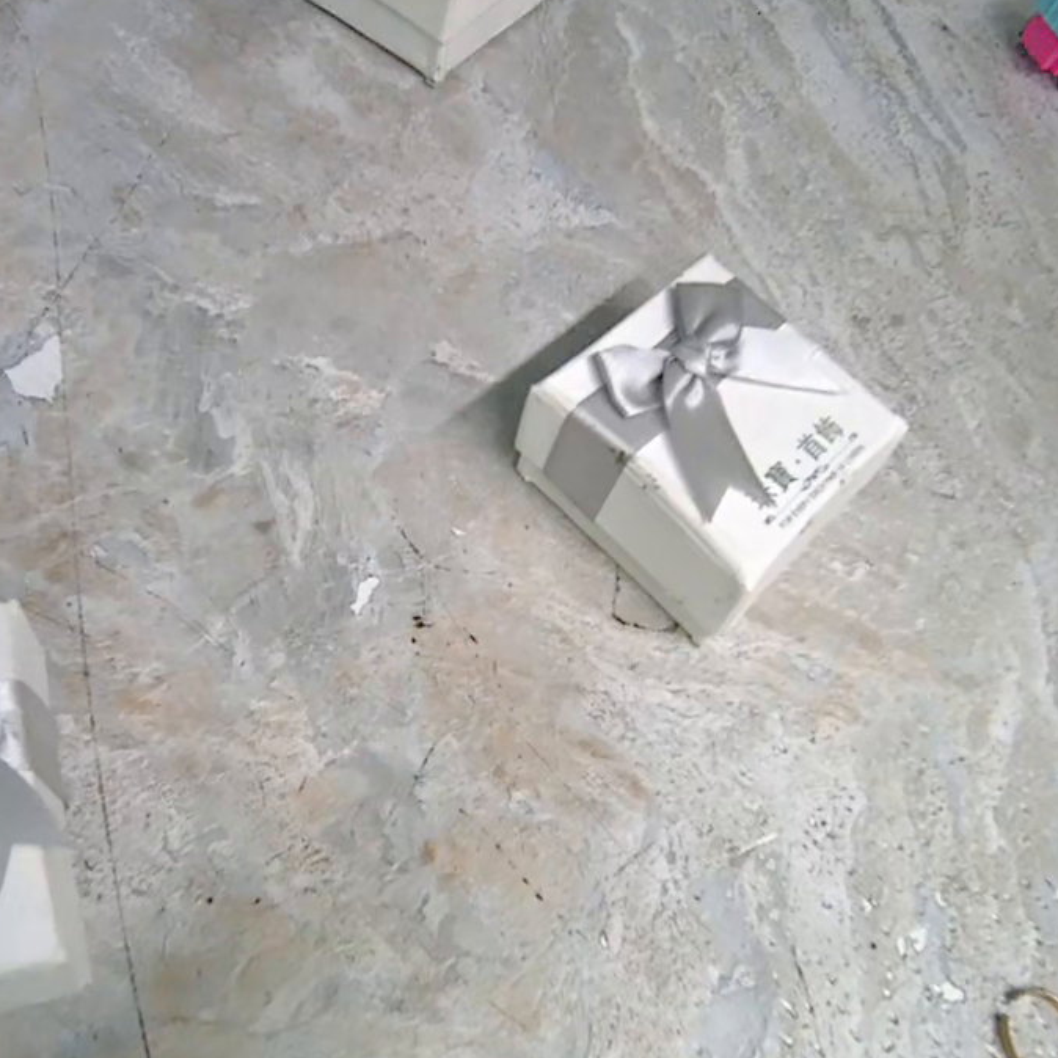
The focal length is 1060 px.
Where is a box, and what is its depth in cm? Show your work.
Pixel: (702, 437)
Opposite edges: (599, 542), (800, 331)
Span in the image = √((800 − 599)² + (542 − 331)²) = 291 px
Physical span ≈ 7.8 cm
Distance from the camera = focal length × physical span ÷ span in the image = 1060 × 7.8 ÷ 291 = 28.4 cm
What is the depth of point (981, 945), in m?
0.259
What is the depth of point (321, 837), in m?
0.250
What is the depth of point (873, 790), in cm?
27.4
